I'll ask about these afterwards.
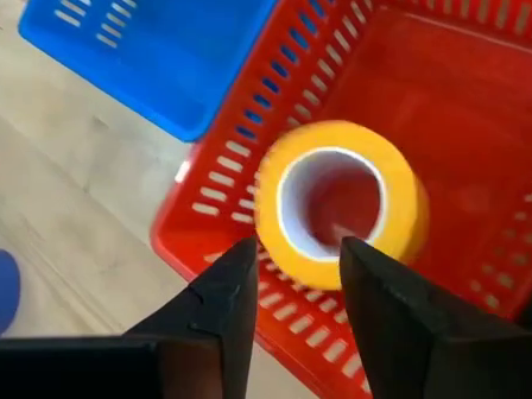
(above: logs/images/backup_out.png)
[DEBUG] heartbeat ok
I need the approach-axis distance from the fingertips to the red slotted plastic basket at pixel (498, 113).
Close to 5.5 centimeters.
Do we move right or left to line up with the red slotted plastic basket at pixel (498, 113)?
Hmm, right.
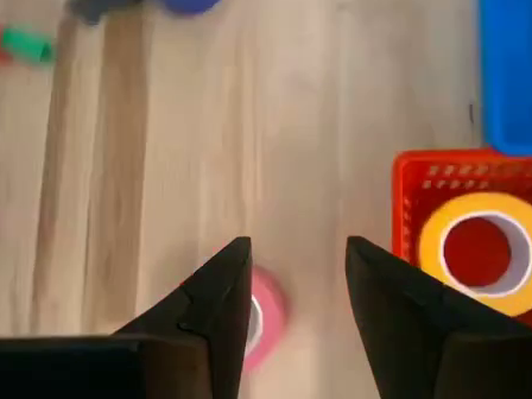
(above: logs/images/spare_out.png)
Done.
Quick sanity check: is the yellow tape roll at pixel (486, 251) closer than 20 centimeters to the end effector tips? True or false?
True.
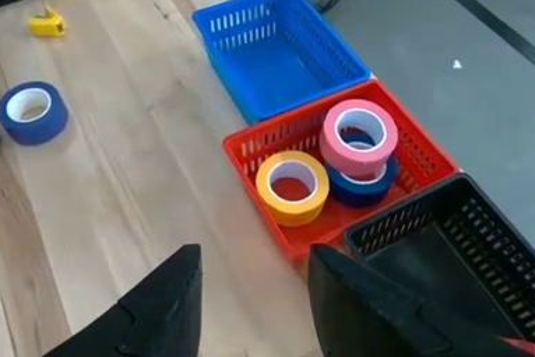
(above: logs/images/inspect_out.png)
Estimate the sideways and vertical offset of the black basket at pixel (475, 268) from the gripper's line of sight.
It needs 19.2 centimeters to the right and 13.0 centimeters down.
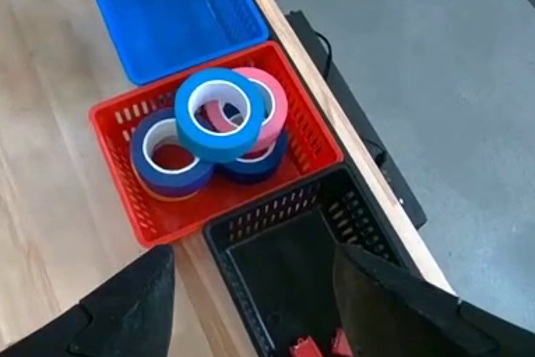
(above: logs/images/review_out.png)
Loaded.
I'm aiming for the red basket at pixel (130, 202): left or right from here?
Confirmed: left.
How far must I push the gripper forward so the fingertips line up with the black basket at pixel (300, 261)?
About 20.5 centimeters.
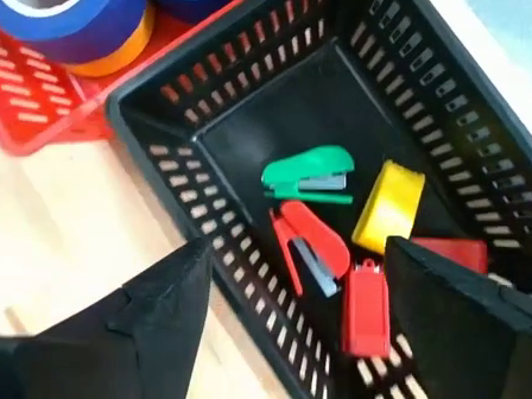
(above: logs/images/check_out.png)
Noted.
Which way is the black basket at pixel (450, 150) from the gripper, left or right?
right
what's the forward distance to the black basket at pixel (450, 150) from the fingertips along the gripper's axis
Estimated 5.6 centimeters.
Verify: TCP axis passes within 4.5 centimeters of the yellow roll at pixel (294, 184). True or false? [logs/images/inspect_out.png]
False.
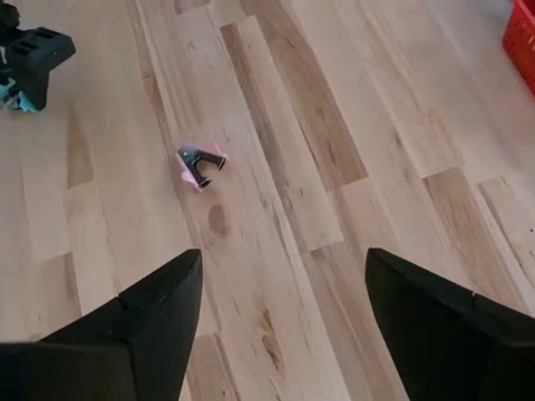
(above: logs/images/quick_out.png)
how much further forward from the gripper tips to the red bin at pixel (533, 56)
The red bin at pixel (533, 56) is 25.3 centimeters ahead.
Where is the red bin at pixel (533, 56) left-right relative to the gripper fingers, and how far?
24.1 centimeters to the right, roughly.
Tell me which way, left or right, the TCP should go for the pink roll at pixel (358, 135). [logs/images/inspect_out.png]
Looks like right.
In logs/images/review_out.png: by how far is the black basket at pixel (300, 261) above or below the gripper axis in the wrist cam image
Offset is 12.0 centimeters down.
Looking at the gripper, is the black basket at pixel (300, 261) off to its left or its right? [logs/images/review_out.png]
Easy: right.
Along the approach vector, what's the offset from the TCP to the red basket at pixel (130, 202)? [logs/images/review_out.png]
Approximately 18.9 centimeters.
